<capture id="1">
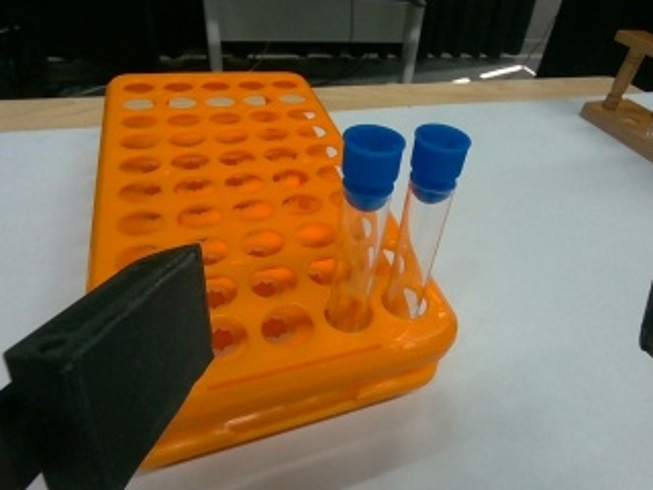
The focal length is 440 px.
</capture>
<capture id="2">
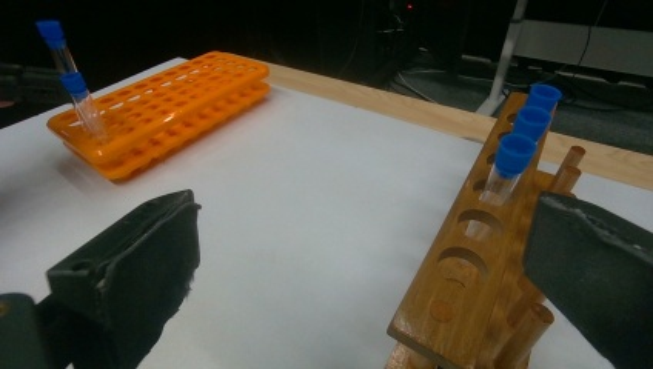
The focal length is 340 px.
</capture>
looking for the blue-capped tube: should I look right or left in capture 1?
right

